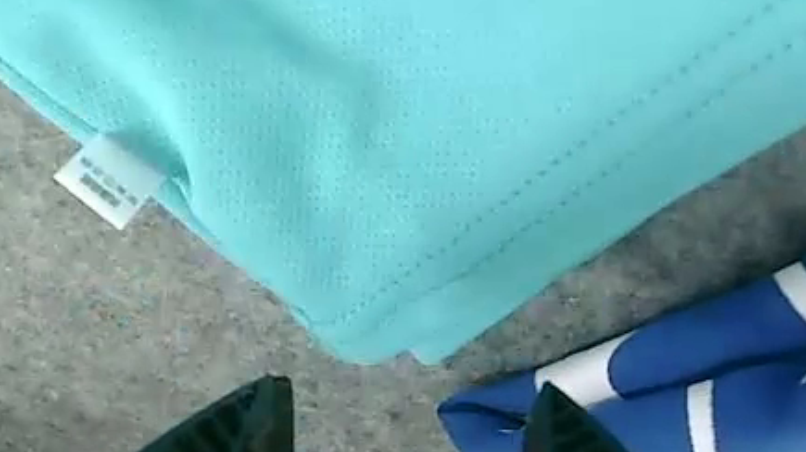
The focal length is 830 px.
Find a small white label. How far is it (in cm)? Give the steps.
Location: (102, 175)
Edges: (78, 153), (142, 204)
Apparent span = √((142 − 78)² + (204 − 153)²) = 82 px
Actual span ≈ 1.5 cm
Distance = focal length × actual span ÷ apparent span = 830 × 1.5 ÷ 82 = 15.2 cm
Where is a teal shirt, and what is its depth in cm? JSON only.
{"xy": [415, 62], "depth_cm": 14.3}
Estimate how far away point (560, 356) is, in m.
0.171
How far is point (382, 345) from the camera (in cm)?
17.9
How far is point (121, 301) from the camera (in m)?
0.189
